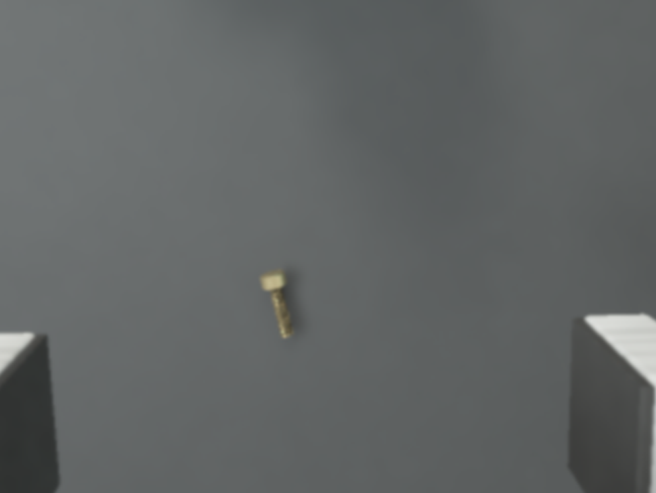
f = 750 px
distance from camera to the bolt located at (278,300) (cm) ... 28.6
the point at (140,28) distance from viewpoint (cm) ... 26.8
camera depth of the point at (75,452) (cm) ... 30.9
the point at (278,30) z distance from camera (cm) ... 26.8
the point at (233,14) distance from lens (cm) ... 26.7
